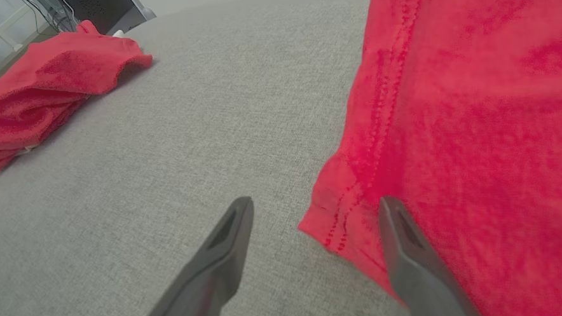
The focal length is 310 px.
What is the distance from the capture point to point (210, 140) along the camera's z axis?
0.207 m

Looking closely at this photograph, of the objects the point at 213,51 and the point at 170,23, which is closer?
the point at 213,51

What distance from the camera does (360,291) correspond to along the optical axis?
10.8 centimetres

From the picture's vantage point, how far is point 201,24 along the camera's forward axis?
371 millimetres

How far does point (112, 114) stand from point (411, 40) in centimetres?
27.6

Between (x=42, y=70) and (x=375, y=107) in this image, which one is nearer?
(x=375, y=107)

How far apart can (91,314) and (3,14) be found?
288.4 cm

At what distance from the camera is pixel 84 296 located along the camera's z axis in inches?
7.05

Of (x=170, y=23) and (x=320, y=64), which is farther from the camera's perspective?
(x=170, y=23)

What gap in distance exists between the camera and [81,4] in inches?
69.75

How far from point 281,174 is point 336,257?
55 mm

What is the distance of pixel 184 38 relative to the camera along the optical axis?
14.22 inches

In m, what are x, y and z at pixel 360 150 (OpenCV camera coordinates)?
(0.030, -0.003, 0.115)

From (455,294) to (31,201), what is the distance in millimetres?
326

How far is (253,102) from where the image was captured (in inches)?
8.32

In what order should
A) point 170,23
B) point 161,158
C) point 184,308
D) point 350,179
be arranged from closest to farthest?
point 184,308, point 350,179, point 161,158, point 170,23

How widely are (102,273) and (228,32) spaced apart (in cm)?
23.3

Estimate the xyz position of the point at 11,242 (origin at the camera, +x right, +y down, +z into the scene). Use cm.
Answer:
(-21.0, 6.6, 25.4)

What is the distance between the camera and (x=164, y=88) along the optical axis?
28.7cm

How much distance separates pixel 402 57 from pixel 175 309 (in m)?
0.105

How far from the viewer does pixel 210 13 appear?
0.399m

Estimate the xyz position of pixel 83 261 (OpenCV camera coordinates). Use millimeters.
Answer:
(-119, 63, 196)

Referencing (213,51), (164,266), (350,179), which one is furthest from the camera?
(213,51)
